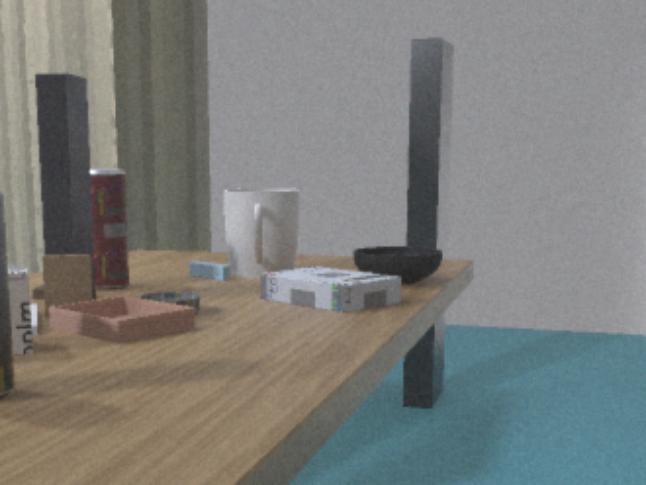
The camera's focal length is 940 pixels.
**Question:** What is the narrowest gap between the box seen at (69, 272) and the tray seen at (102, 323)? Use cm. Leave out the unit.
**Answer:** 2.5

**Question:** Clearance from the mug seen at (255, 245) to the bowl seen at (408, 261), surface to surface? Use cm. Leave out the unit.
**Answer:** 8.0

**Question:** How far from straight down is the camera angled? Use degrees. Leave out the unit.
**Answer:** 84

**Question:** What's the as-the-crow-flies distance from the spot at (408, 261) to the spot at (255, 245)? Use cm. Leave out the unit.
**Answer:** 18.0

